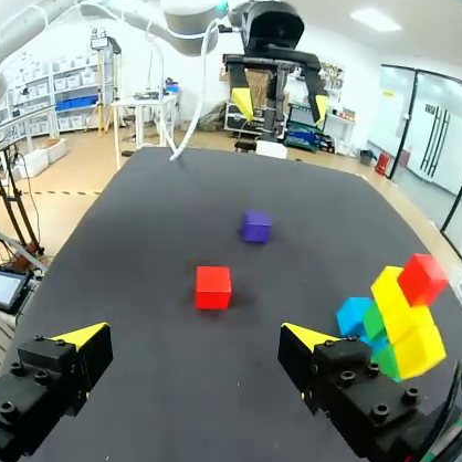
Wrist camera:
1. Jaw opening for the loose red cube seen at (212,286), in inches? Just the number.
1.3
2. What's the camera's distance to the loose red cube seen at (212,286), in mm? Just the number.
205
